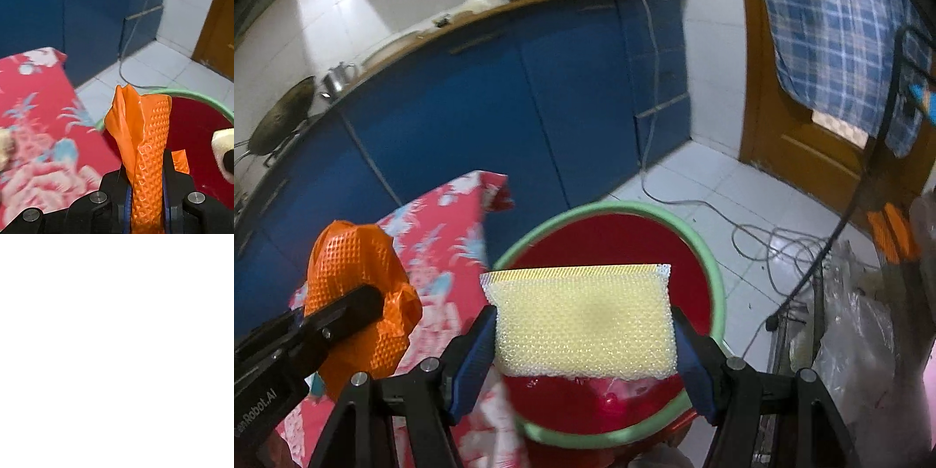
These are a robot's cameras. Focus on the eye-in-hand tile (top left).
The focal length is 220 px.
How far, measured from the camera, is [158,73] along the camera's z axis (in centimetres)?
121.9

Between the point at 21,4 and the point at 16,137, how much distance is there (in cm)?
49.3

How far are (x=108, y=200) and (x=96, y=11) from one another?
0.887 meters

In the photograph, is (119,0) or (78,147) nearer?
(78,147)

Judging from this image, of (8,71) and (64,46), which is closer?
(8,71)

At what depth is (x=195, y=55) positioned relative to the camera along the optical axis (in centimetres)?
131.6

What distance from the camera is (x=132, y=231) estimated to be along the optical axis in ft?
0.259

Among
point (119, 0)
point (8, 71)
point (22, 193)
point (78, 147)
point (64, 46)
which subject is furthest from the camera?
point (119, 0)

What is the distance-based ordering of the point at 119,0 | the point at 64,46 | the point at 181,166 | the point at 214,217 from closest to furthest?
the point at 214,217, the point at 181,166, the point at 64,46, the point at 119,0

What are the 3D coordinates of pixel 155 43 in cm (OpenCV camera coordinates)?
(25.3, -49.3, 141.4)

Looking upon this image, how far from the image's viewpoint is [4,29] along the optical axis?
0.557m

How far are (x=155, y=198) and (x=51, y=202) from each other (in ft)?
0.492

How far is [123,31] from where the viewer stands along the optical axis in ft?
3.522

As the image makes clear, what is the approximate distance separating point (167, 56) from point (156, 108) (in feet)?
4.368

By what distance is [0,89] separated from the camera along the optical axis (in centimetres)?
28.6

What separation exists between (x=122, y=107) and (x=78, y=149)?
0.151 metres

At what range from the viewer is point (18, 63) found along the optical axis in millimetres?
324

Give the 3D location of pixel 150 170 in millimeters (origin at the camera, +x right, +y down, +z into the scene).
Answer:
(14, 23, 91)

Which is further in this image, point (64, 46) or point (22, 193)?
point (64, 46)

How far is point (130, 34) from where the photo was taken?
1.138 meters

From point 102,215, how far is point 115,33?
1.062 metres

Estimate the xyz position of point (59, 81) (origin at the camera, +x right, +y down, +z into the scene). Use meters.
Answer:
(-0.084, -0.049, 0.307)

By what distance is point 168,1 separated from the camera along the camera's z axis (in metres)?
1.201
